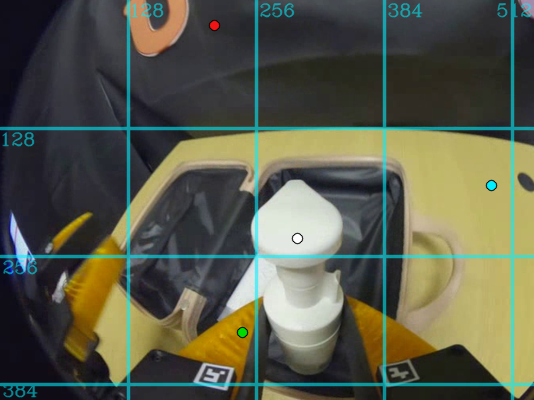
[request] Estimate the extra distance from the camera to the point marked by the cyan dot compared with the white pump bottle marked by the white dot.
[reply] 244 mm
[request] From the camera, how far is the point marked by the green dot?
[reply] 104 mm
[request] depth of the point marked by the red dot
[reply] 505 mm
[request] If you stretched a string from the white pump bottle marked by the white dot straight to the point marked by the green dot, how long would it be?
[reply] 61 mm
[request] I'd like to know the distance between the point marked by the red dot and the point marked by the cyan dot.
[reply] 722 mm
